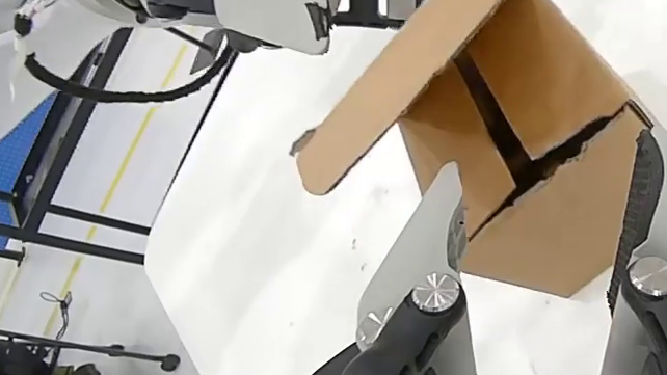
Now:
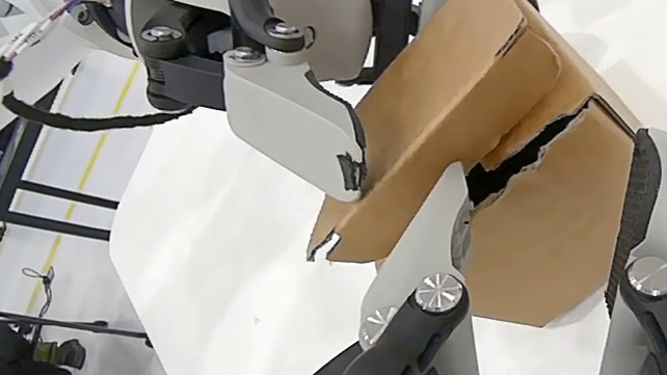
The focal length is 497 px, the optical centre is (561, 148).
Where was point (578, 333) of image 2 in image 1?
[593, 322]
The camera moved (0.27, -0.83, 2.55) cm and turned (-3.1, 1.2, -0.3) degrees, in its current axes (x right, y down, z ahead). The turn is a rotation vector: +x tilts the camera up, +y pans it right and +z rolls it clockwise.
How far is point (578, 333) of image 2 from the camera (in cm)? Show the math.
Same point in image 1: (593, 322)
Lens distortion: small
With the camera's turn undone = (593, 322) rotated by (3.1, -1.2, 0.3) degrees = (581, 292)
Shift in y = 292 - 333 = -41 px
Pixels from centre = 292 - 148 = 144 px
Depth = (focal length · move down - pixels from centre · move ahead) / shift = (497 · (-0.83) - 144 · 2.55) / (-41) = (-412.51 - 367.2) / (-41) = -779.71 / (-41) = 19.0 cm
